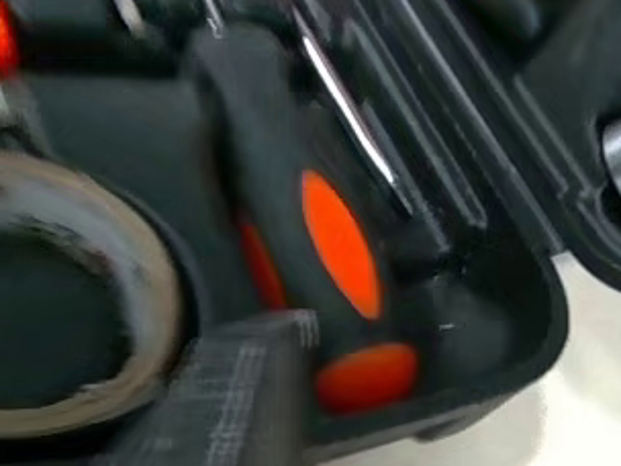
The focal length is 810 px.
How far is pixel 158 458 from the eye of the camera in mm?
69

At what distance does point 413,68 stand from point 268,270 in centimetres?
7.0

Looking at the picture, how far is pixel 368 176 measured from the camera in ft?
0.58

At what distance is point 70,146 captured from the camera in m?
0.15

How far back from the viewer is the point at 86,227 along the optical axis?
5.26 inches

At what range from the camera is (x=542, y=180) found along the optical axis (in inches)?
6.94

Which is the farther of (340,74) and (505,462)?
(340,74)

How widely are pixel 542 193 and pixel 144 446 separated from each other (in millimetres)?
127

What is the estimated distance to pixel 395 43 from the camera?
0.636ft

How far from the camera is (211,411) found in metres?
0.08

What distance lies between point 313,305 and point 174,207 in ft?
0.10

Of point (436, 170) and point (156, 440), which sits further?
point (436, 170)

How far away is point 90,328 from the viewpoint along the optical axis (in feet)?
0.43

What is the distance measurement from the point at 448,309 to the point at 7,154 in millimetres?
87

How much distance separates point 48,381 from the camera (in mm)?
124

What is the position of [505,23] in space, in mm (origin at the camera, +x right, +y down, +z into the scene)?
(45, -48, 190)

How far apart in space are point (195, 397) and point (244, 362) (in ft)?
0.04

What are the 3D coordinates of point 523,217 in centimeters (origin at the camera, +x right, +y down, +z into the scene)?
(4.5, -0.3, 17.1)

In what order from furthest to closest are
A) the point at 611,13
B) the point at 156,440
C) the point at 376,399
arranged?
the point at 611,13, the point at 376,399, the point at 156,440

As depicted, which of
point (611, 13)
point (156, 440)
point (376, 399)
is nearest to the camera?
point (156, 440)

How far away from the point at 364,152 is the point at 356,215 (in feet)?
0.08

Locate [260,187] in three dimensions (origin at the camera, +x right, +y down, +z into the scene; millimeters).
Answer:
(-9, -8, 152)
